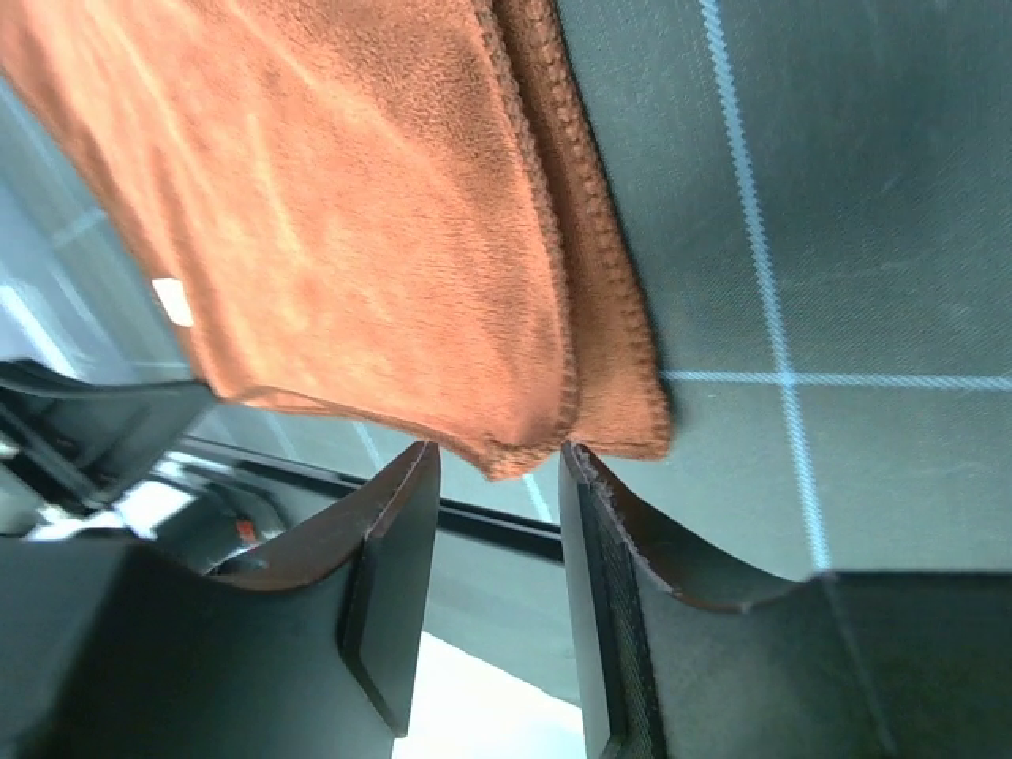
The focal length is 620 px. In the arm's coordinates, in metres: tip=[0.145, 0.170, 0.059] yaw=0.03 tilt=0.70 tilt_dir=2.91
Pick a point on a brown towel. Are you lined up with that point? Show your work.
Brown towel: at (332, 165)
Going straight down, the gripper lands at: (598, 363)
Error right in the picture: about -0.098 m
Error up in the picture: about 0.035 m
Picture right, in the arm's axes = (cos(yaw), sin(yaw)) = (cos(0.03), sin(0.03)) = (1.000, 0.030)
Picture up, in the arm's axes = (-sin(yaw), cos(yaw)) = (-0.030, 1.000)
Move = error right * picture right + error up * picture up = -0.098 * (1.000, 0.030) + 0.035 * (-0.030, 1.000) = (-0.099, 0.032) m
Target = tip + move = (0.145, 0.170) + (-0.099, 0.032) = (0.046, 0.202) m
Distance to move = sqrt((-0.099)^2 + 0.032^2) = 0.104 m
Lined up (within 0.02 m)? 0.104 >= 0.02, so no
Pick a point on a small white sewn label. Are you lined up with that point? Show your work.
Small white sewn label: at (169, 291)
Going straight down, the gripper lands at: (598, 363)
Error right in the picture: about -0.248 m
Error up in the picture: about -0.067 m, ignoring height (the point only appears above the landing spot because of the viewpoint)
Picture right, in the arm's axes = (cos(yaw), sin(yaw)) = (cos(0.03), sin(0.03)) = (1.000, 0.030)
Picture up, in the arm's axes = (-sin(yaw), cos(yaw)) = (-0.030, 1.000)
Move = error right * picture right + error up * picture up = -0.248 * (1.000, 0.030) + (-0.067) * (-0.030, 1.000) = (-0.246, -0.074) m
Target = tip + move = (0.145, 0.170) + (-0.246, -0.074) = (-0.101, 0.096) m
Distance to move = sqrt((-0.246)^2 + (-0.074)^2) = 0.257 m
Lined up (within 0.02 m)? 0.257 >= 0.02, so no
